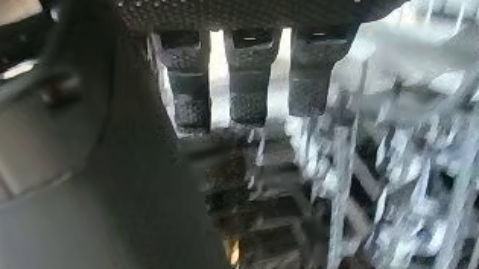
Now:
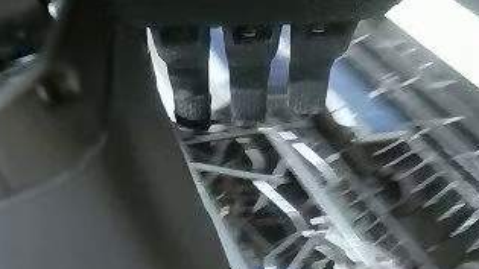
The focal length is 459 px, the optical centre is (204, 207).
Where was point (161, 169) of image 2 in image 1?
on the gripper
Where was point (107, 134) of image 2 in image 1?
on the gripper
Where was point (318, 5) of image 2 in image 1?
on the gripper
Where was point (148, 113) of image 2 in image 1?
on the gripper
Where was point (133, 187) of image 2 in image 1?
on the gripper
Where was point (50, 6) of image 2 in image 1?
on the gripper
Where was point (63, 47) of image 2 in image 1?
on the gripper
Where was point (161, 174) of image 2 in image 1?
on the gripper
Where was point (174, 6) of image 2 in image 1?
on the gripper
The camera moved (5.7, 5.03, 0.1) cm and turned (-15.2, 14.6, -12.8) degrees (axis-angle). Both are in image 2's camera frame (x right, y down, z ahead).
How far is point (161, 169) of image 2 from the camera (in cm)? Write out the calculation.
Same point in image 1: it moves with the camera, so can't triangulate
Estimated depth ≈ 6.5 cm
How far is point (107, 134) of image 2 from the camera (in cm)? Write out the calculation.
Same point in image 1: it moves with the camera, so can't triangulate
Estimated depth ≈ 5.5 cm
